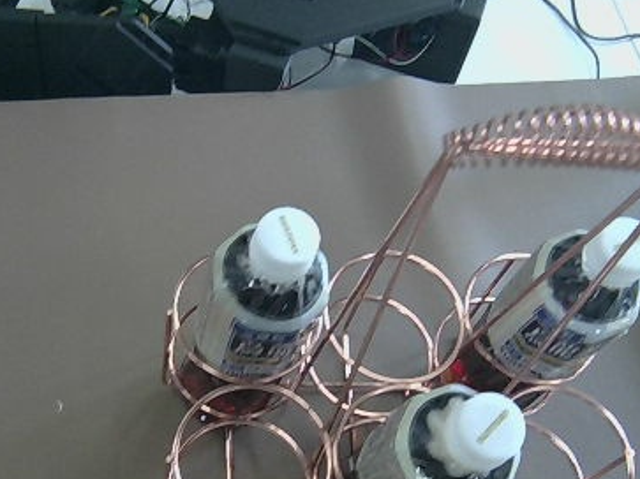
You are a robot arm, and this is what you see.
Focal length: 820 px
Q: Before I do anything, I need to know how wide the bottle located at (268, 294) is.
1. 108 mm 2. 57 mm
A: 2
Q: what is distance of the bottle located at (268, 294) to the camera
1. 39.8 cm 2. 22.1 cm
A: 1
